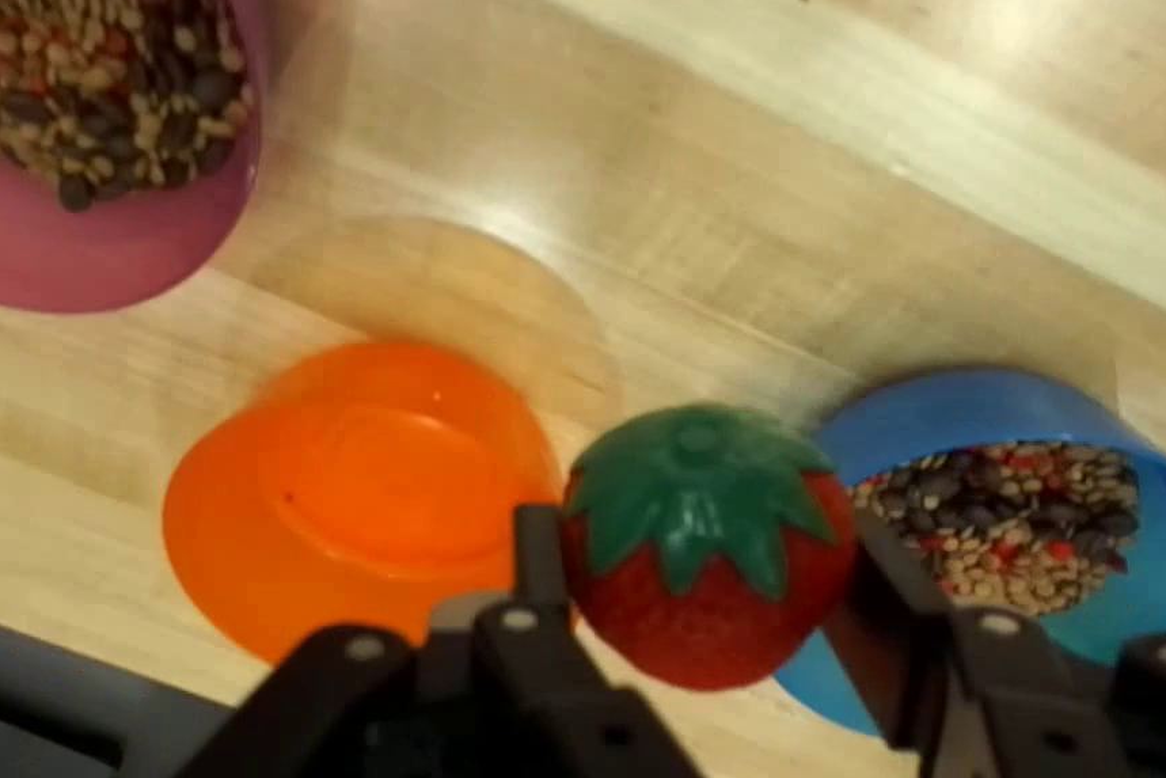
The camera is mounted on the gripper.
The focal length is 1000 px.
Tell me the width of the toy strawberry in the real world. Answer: 0.043 m
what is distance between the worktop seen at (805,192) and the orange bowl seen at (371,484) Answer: 0.158 m
